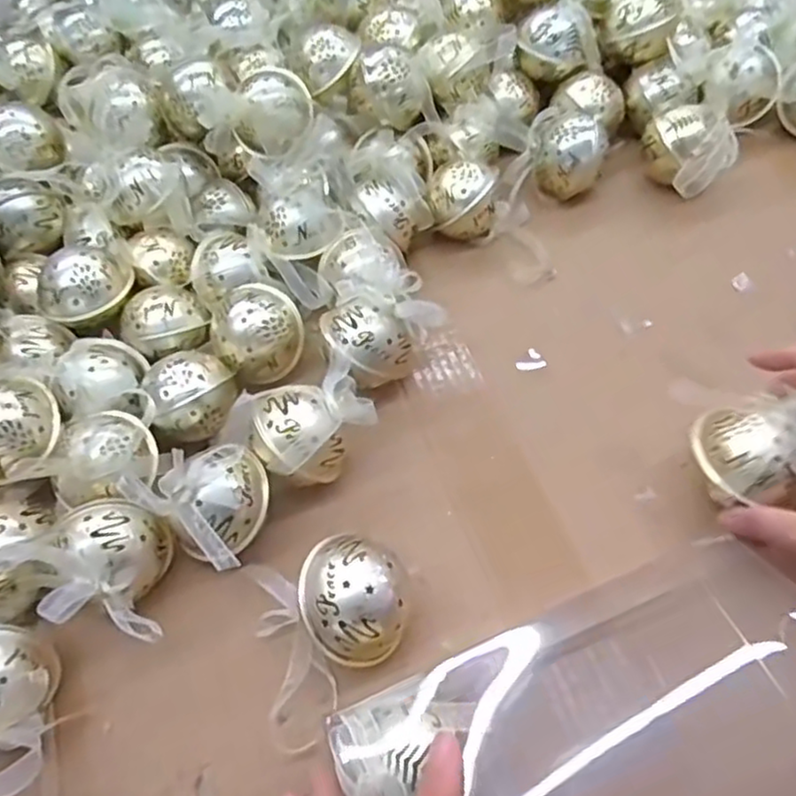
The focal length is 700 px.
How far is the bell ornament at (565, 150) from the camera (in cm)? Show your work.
Opposite edges: (566, 110), (566, 201)
Real size ≈ 6.5 cm
Size in pixels = 201 - 110 = 91 px
Depth = focal length × real size / size in pixels = 700 × 6.5 / 91 = 50.0 cm
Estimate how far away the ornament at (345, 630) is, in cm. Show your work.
Opposite edges: (317, 544), (316, 745)
Real size ≈ 9.4 cm
Size in pixels = √((317 - 316)² + (745 - 544)²) = 201 px
Depth = focal length × real size / size in pixels = 700 × 9.4 / 201 = 32.7 cm
